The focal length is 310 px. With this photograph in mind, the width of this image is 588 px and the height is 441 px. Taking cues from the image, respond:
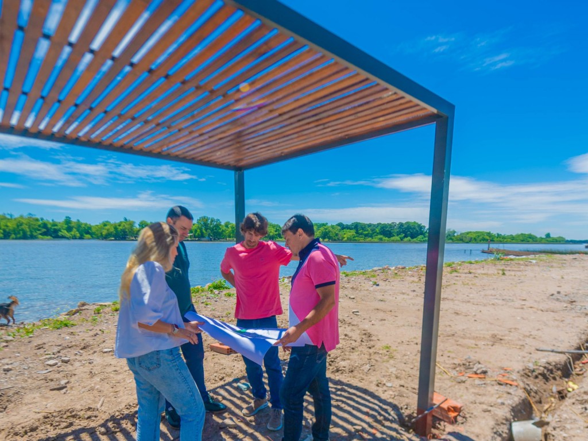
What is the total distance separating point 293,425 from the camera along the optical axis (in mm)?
2105

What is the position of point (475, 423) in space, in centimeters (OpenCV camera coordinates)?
(171, 192, 291)

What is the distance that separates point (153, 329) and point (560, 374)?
17.8ft

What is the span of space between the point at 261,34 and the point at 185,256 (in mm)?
1769

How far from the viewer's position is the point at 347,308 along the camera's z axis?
6988 mm

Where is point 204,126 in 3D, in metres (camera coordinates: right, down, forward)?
(-0.90, -0.94, 3.10)

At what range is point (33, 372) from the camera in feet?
12.1

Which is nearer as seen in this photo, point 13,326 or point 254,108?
point 254,108

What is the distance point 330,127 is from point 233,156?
63.1 inches

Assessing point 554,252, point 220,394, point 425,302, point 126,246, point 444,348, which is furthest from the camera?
point 126,246

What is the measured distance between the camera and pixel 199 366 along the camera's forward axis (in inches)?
106

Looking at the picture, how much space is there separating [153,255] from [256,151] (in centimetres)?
248

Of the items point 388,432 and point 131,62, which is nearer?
point 131,62

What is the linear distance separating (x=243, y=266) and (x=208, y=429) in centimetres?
147

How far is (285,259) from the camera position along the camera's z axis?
282 cm

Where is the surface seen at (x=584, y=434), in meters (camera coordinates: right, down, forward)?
(2.86, 2.12, 3.05)

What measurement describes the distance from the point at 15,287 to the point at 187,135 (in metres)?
18.3

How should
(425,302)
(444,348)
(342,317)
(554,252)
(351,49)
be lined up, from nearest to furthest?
(351,49)
(425,302)
(444,348)
(342,317)
(554,252)

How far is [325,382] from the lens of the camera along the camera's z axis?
2.29 meters

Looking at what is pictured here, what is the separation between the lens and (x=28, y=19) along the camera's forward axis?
159 centimetres

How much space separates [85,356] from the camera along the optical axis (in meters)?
4.19

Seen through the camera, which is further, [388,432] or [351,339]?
[351,339]

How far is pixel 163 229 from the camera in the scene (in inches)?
73.4
